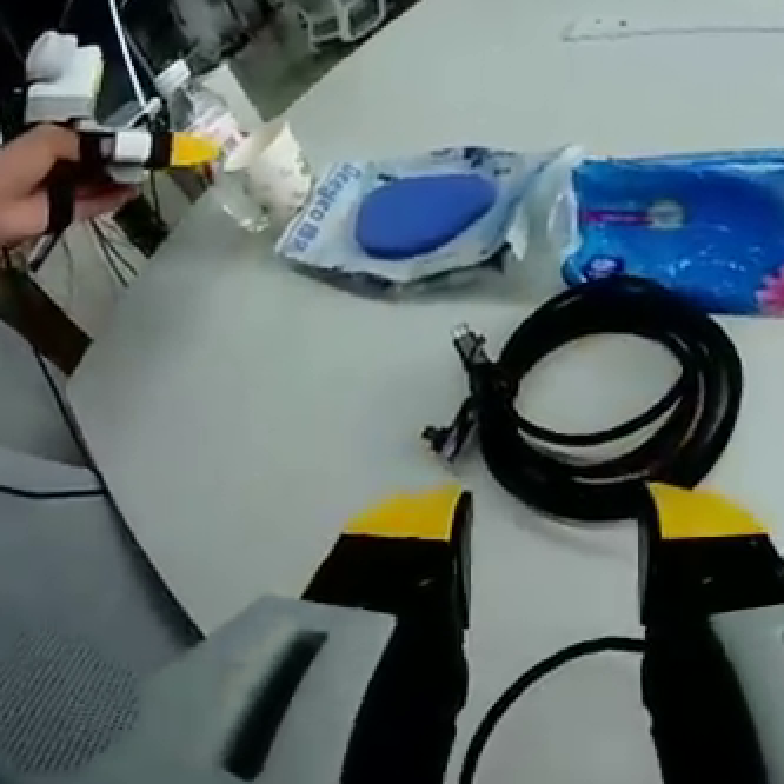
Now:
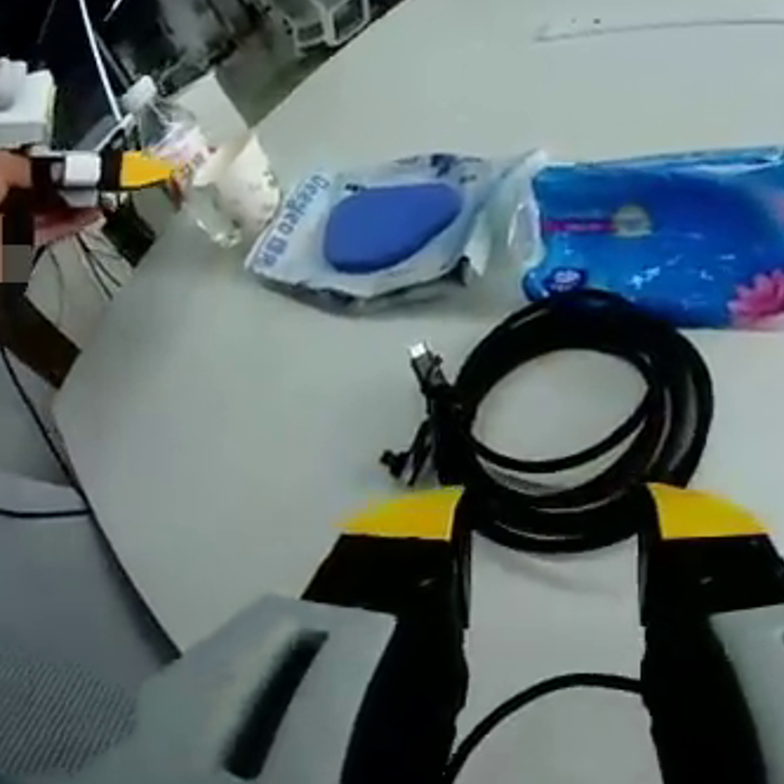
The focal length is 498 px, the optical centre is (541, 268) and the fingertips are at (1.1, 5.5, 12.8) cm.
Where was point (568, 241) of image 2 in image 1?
[604, 231]
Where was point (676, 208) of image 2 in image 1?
[708, 203]
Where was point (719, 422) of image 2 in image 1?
[747, 404]
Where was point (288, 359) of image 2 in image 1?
[321, 342]
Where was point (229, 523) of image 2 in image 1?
[255, 505]
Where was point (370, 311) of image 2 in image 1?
[408, 295]
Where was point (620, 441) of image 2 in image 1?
[656, 417]
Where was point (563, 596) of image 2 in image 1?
[597, 562]
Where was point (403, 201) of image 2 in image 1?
[437, 191]
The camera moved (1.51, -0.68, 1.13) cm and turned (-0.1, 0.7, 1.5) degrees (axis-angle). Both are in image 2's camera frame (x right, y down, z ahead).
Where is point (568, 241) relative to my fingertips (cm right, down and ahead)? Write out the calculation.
Match in image 1: (604, 231)
Lens distortion: small
With the camera's turn undone = (604, 231) rotated by (0.1, -0.7, -1.5) degrees = (597, 229)
Parallax in x = 597 - 568 = 29 px
Pixels from centre = 597 - 541 = 56 px
Depth = (focal length * move right - pixels from centre * move ahead) / parallax = (498 * 1.51 - 56 * 1.13) / 29 = (751.98 - 63.28) / 29 = 688.7 / 29 = 23.7 cm
Right of the camera = (x - centre x) * depth / focal length = (568 - 541) * 23.7 / 498 = 1.3 cm
Down from the camera = (y - centre y) * depth / focal length = (241 - 268) * 23.7 / 498 = -1.3 cm
Offset = (right, down, depth) - fingertips = (1.3, -1.3, 23.7) - (1.1, 5.5, 12.8) = (0.2, -6.8, 10.9) cm
Between the fingers? no
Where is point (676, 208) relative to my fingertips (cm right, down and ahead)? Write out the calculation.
Match in image 1: (708, 203)
Lens distortion: too large to triangulate
Estimated depth: about 21.9 cm
Right of the camera: about 6.1 cm
Down from the camera: about -2.7 cm
Offset = (right, down, depth) - fingertips = (6.1, -2.7, 21.9) - (1.1, 5.5, 12.8) = (5.0, -8.2, 9.1) cm
Between the fingers? no
